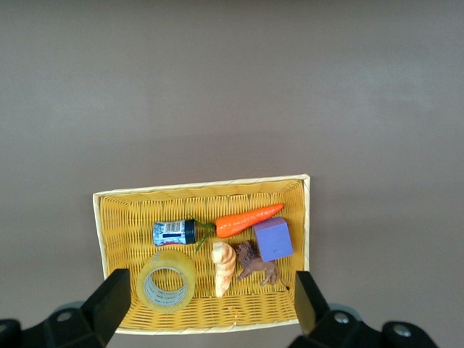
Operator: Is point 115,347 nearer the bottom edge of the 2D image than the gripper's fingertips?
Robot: Yes.
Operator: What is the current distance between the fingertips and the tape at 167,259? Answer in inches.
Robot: It's 15.7 inches.
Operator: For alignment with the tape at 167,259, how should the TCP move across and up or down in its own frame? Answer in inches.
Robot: The gripper should go 4.4 inches left and 5.6 inches down.
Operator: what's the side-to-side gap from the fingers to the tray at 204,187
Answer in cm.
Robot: Roughly 3.9 centimeters left.
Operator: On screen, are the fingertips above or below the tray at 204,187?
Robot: In the camera image, the fingertips are below the tray at 204,187.
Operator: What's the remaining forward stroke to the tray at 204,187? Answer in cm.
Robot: 34.1 centimeters.
